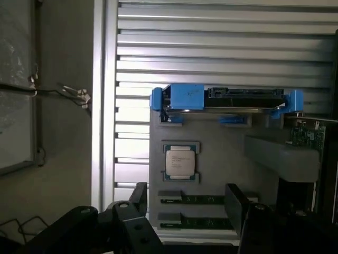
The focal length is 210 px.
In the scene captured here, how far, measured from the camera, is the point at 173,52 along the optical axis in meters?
0.319

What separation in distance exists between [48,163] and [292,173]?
4.154 ft

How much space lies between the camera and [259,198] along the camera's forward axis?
31.7cm

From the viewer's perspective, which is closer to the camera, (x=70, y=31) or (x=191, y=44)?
(x=191, y=44)

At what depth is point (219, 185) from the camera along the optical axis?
1.048 feet

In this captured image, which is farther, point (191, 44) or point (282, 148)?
point (191, 44)

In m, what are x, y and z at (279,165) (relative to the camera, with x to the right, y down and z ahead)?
(0.104, 0.034, 0.194)

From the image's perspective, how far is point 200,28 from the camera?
0.316 m

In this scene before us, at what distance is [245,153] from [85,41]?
1.086m

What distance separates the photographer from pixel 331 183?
305 mm

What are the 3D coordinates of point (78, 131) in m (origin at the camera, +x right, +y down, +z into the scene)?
(-0.497, 0.011, 1.142)

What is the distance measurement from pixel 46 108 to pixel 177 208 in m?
1.099

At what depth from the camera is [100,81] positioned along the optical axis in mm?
322

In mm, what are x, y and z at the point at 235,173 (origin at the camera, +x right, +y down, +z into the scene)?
(103, 68, 318)

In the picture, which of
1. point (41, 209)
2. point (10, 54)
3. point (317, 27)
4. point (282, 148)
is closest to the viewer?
point (282, 148)

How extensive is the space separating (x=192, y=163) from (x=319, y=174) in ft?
0.660

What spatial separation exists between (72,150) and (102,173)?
0.921 m

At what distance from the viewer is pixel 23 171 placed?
1.174 meters

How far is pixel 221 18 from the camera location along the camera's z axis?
0.315m

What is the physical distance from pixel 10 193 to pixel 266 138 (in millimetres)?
1419

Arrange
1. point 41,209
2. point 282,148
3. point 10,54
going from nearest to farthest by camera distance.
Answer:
point 282,148
point 10,54
point 41,209

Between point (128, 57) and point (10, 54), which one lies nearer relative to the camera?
point (128, 57)

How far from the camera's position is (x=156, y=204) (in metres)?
0.318
